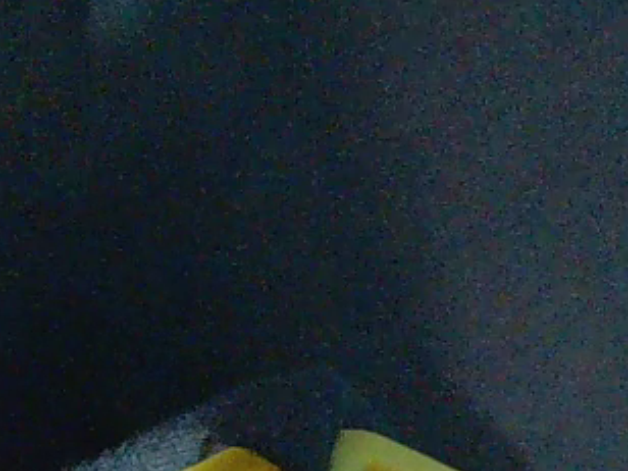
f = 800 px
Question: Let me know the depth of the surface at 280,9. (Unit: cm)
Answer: 21.5 centimetres

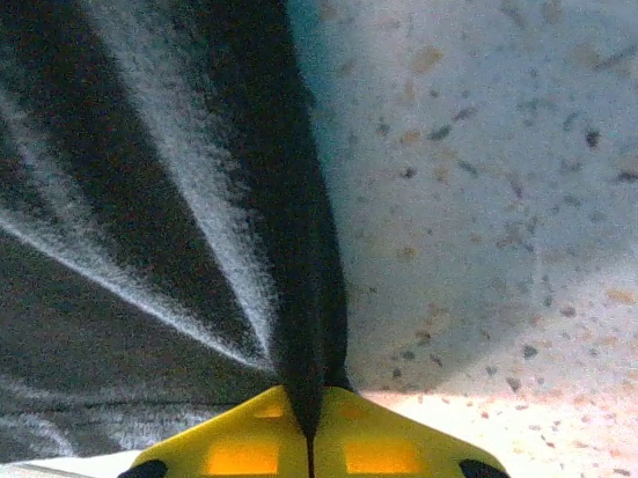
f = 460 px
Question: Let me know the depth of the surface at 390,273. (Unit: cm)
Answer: 7.3 centimetres

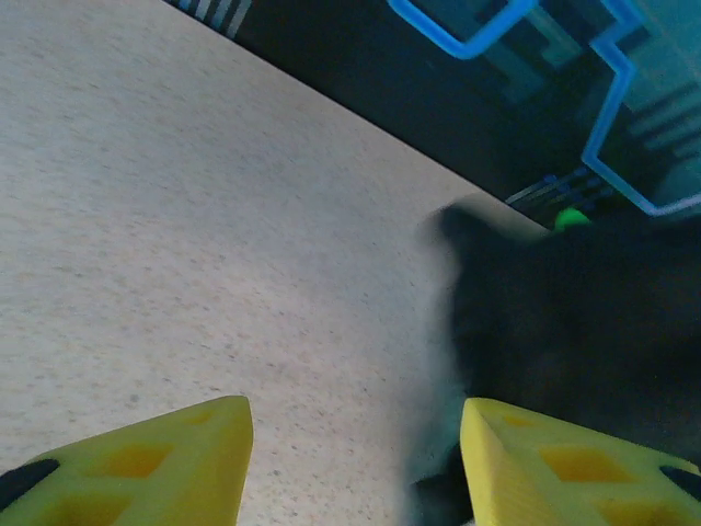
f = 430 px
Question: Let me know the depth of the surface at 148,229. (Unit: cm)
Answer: 37.4 centimetres

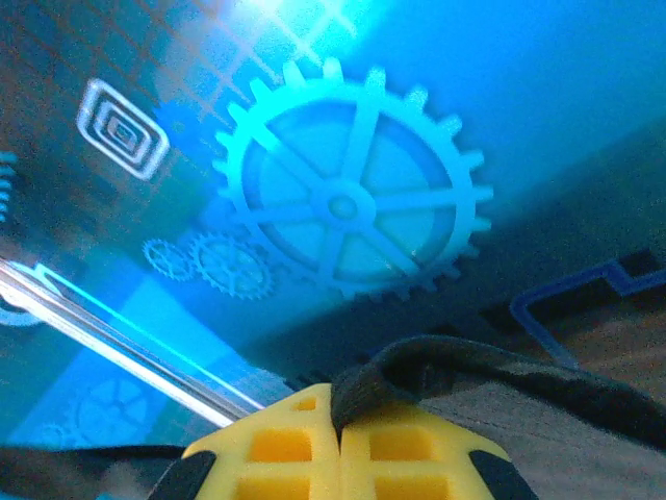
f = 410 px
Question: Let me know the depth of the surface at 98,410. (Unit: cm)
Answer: 74.3 centimetres

